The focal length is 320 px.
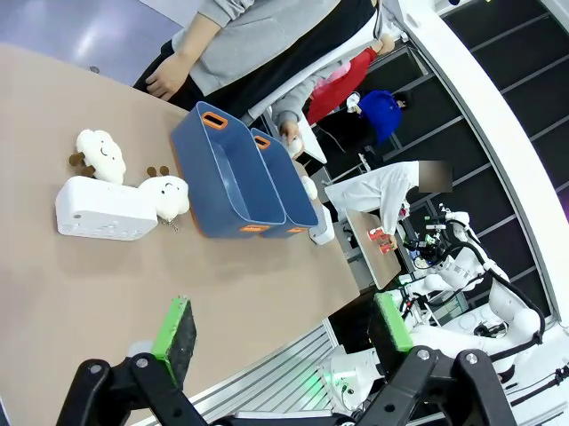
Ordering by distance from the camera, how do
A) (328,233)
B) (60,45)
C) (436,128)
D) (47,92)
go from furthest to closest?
(436,128)
(60,45)
(328,233)
(47,92)

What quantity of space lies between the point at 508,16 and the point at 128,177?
546.8 cm

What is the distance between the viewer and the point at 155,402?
76mm

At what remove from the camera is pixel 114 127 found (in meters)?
0.499

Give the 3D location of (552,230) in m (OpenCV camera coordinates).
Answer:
(3.409, 0.159, 3.078)

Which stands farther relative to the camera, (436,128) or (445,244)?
(436,128)

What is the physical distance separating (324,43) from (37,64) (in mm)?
748

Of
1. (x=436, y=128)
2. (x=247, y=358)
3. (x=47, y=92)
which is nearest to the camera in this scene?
(x=47, y=92)

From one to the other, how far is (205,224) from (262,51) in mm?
526

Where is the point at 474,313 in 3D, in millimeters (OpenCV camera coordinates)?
(2246, 1135, 3237)

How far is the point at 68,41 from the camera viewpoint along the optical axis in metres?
1.453

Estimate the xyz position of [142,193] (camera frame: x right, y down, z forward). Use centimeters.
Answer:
(-18.9, -3.3, 40.3)

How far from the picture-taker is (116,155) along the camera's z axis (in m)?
0.427

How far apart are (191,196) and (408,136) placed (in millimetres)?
4491

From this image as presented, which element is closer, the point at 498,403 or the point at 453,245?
the point at 498,403

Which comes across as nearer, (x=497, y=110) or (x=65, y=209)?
(x=65, y=209)

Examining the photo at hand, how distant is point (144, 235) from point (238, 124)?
0.397 m

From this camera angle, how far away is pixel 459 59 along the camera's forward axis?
3.826m

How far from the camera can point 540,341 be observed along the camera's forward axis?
64.3 centimetres

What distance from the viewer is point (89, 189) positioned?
32.6cm

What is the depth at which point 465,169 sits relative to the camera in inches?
155.88

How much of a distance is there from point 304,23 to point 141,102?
18.75 inches

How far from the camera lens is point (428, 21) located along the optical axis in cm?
402.4
